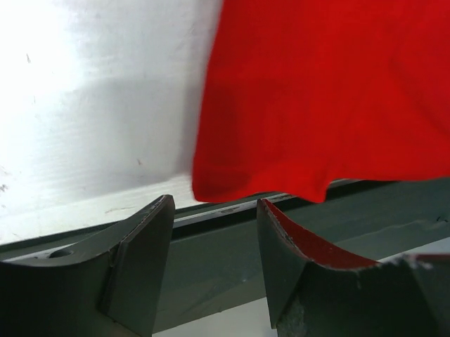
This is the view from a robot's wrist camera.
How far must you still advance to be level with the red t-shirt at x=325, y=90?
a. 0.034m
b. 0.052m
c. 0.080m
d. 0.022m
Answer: b. 0.052m
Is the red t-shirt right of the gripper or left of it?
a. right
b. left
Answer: a. right
